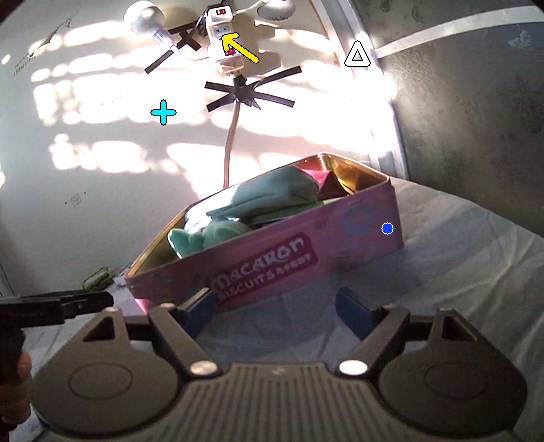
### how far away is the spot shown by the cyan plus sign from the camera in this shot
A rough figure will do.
49 centimeters.

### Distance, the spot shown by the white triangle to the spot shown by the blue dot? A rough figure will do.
49 centimeters.

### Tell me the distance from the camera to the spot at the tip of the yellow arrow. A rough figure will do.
42 centimeters.

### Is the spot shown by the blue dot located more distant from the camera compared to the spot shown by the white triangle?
No.

